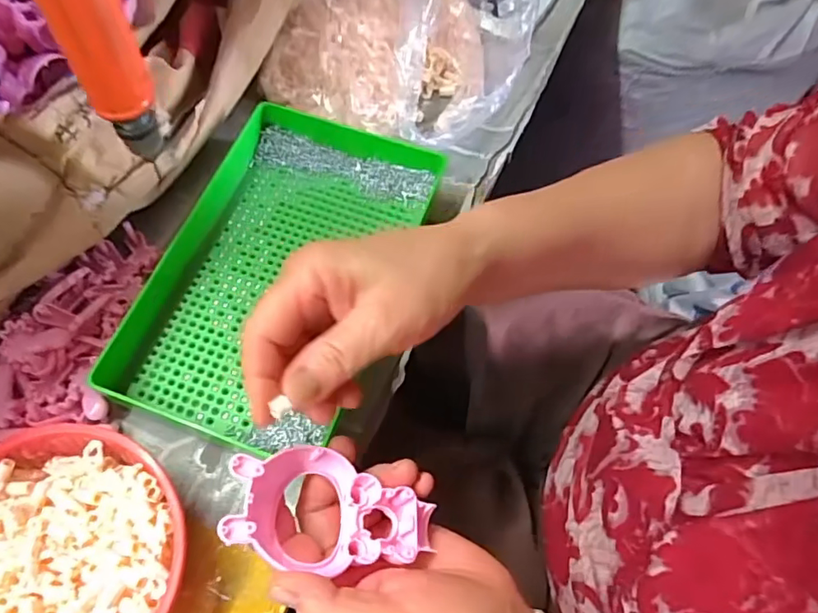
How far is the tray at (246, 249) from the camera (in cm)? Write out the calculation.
Opposite edges: (334, 122), (200, 435)
Real size ≈ 22.9 cm
Apparent size = √((334 - 200)² + (435 - 122)²) = 340 px
Focal length ≈ 540 px
Distance = focal length × real size / apparent size = 540 × 22.9 / 340 = 36.4 cm
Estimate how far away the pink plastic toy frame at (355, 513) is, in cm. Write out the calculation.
Opposite edges: (222, 519), (430, 551)
Real size ≈ 10.1 cm
Apparent size = √((430 - 222)² + (551 - 519)²) = 210 px
Distance = focal length × real size / apparent size = 540 × 10.1 / 210 = 26.0 cm
